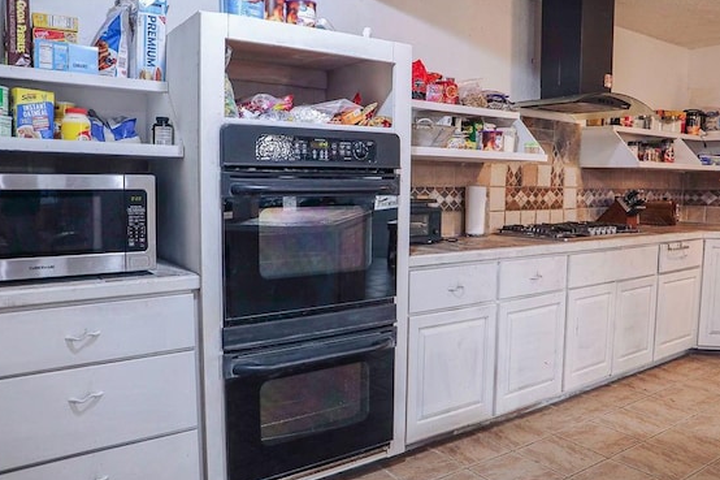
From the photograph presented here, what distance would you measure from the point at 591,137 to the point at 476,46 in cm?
110

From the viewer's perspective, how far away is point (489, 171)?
317cm

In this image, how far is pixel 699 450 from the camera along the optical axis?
2.38 m

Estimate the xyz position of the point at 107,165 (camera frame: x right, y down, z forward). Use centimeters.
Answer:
(-95, -28, 206)

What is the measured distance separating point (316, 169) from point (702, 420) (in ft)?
7.32

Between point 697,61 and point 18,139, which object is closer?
point 18,139

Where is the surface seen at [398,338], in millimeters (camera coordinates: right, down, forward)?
(148, 382, 2157)

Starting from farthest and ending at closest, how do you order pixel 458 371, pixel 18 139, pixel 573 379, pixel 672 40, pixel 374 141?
pixel 672 40 → pixel 573 379 → pixel 458 371 → pixel 374 141 → pixel 18 139

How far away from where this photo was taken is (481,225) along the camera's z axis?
9.87ft

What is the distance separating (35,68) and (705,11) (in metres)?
3.73

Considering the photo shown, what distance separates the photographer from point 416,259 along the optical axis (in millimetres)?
2195

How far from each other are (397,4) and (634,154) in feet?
6.03

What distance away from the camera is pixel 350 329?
6.61 feet

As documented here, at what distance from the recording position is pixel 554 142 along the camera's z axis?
139 inches

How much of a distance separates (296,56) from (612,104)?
6.27 ft

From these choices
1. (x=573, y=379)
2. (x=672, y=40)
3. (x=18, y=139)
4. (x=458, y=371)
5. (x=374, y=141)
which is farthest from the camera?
(x=672, y=40)

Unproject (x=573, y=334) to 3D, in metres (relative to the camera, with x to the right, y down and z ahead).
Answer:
(1.07, 0.47, 2.79)

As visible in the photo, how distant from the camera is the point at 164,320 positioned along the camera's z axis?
1.71 metres

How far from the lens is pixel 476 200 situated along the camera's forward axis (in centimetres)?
298

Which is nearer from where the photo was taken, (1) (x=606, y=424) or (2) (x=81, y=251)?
(2) (x=81, y=251)

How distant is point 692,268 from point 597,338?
1.07 meters

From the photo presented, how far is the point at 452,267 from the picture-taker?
2305 mm
